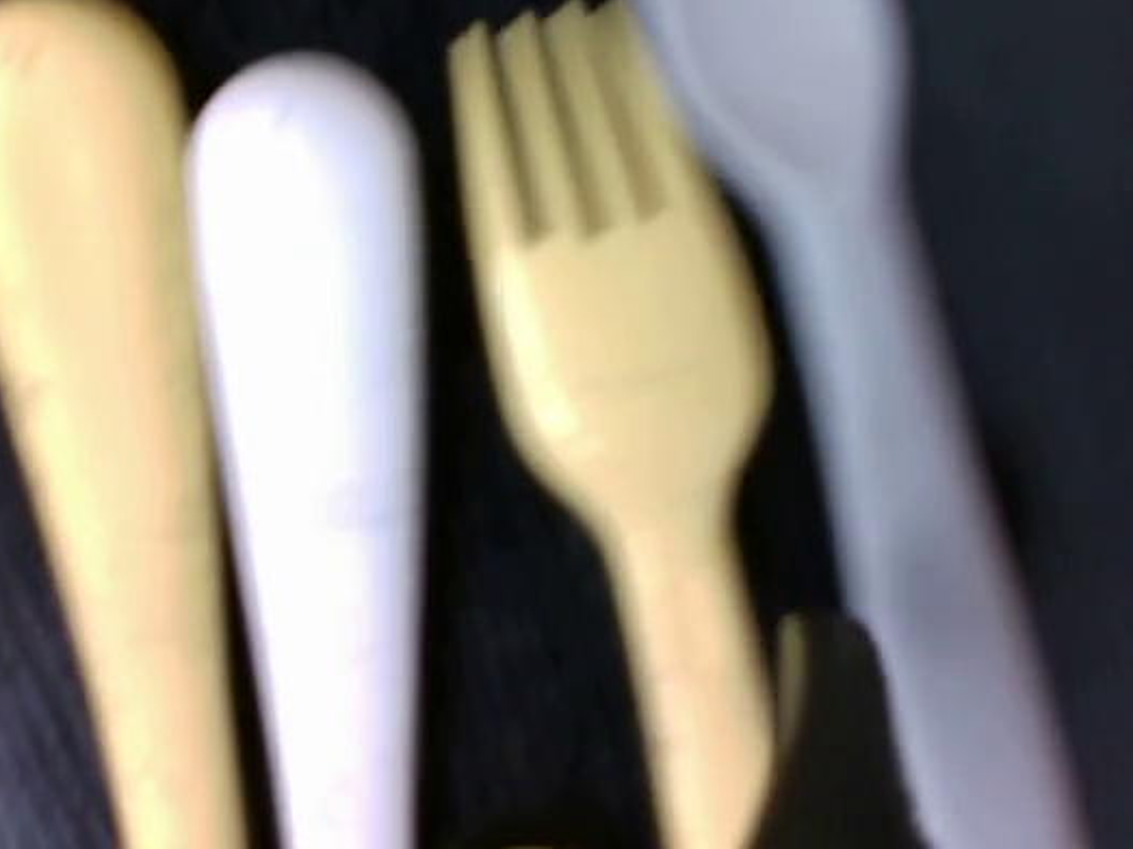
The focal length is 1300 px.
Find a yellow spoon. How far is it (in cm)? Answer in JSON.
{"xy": [57, 111], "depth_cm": 11.6}
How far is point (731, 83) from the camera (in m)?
0.131
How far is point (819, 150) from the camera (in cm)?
13.4
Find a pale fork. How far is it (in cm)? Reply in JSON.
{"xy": [620, 317], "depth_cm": 12.6}
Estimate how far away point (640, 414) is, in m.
0.128
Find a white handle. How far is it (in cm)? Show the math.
Position in the image: (923, 555)
Edge pixels: (839, 553), (991, 508)
Size in pixels = sqrt((991 - 839)^2 + (553 - 508)^2) = 159 px
Real size ≈ 1.8 cm
Depth = focal length * real size / size in pixels = 1300 * 1.8 / 159 = 14.7 cm
